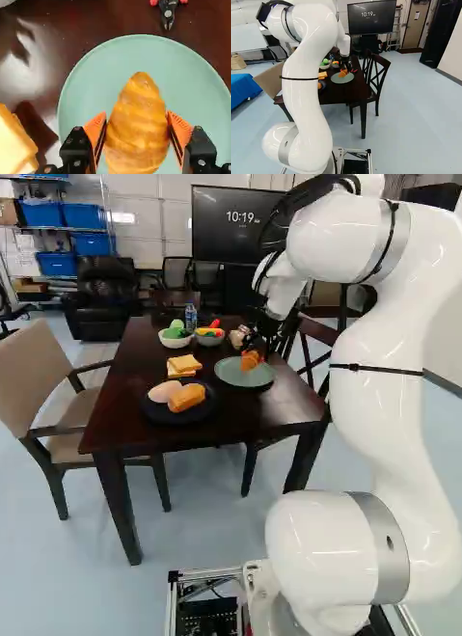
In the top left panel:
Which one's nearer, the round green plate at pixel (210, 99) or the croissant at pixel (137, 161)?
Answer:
the croissant
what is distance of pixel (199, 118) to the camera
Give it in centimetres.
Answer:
approx. 21.0 centimetres
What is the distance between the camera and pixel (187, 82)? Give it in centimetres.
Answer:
approx. 21.2 centimetres
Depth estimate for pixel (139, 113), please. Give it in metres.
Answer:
approx. 0.159 metres
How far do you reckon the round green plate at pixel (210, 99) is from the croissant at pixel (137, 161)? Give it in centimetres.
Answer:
approx. 11.6 centimetres
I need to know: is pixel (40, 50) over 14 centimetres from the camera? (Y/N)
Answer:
Y
